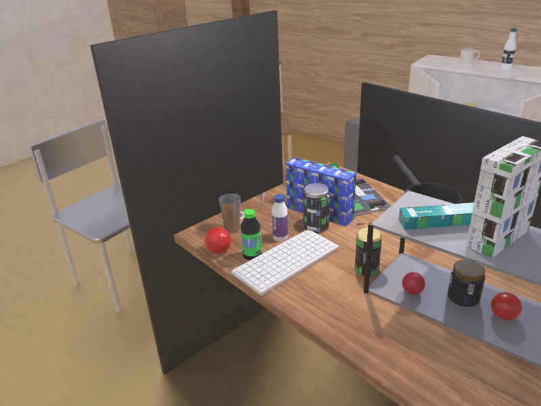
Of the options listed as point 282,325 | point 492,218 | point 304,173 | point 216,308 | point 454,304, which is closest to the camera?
point 492,218

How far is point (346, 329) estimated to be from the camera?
1160mm

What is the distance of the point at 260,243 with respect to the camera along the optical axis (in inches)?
55.15

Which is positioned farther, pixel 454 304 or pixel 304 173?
pixel 304 173

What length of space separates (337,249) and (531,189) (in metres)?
0.56

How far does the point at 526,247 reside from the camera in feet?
3.48

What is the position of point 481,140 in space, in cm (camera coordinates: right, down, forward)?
(71.7, -21.3, 165.9)

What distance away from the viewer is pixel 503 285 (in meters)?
1.27

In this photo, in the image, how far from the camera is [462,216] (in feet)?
3.72

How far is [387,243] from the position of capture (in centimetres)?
145.5

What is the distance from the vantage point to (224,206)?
1.48 metres

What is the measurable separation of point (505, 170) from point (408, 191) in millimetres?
372

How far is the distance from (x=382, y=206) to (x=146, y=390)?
129.6cm

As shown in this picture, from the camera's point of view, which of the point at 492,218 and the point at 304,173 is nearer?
the point at 492,218

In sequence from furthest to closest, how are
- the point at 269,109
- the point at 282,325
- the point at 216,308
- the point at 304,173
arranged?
the point at 282,325
the point at 216,308
the point at 269,109
the point at 304,173

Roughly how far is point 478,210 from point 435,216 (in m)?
0.12

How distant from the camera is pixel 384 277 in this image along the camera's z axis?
130.9 centimetres

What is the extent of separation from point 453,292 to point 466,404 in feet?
0.97

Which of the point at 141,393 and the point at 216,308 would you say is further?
the point at 216,308

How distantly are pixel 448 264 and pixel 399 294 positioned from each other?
0.21m

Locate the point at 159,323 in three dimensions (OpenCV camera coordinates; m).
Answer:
(-0.462, 0.502, 2.039)

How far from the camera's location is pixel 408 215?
1.13 meters

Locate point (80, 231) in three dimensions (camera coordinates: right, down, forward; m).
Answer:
(-0.925, 0.140, 2.370)
